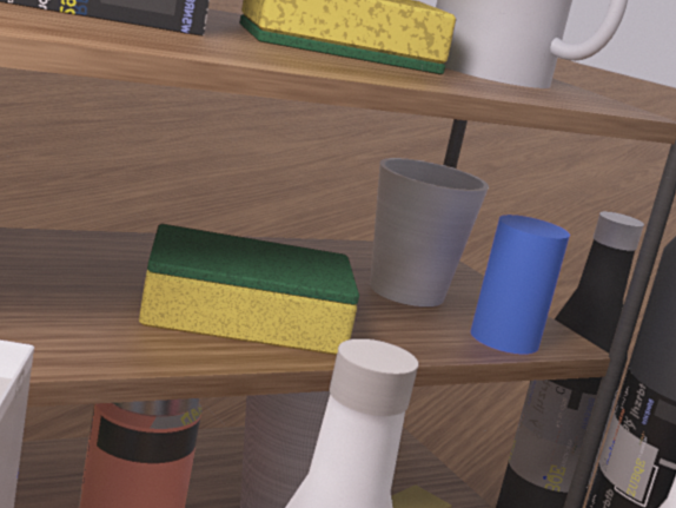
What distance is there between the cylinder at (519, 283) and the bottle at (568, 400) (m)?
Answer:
0.141 metres
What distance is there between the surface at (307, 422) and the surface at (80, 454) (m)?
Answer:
0.180 metres
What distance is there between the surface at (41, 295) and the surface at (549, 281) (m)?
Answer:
0.284 metres
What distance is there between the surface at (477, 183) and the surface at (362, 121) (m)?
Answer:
1.567 metres
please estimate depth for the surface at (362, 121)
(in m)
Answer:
2.247 metres
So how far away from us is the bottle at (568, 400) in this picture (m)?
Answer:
0.728 metres
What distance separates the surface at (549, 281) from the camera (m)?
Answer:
0.629 metres
